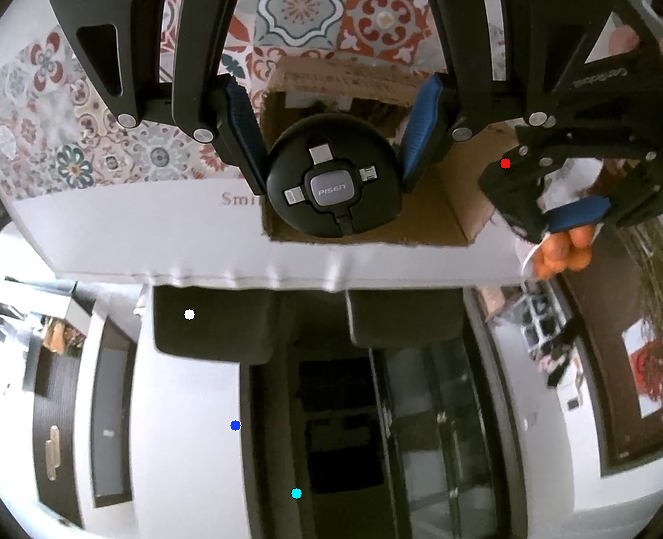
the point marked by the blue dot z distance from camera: 1075 millimeters
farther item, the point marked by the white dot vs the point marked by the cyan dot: the point marked by the cyan dot
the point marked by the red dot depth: 107 millimeters
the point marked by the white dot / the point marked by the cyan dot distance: 1157 millimeters
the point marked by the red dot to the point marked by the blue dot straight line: 1354 millimeters
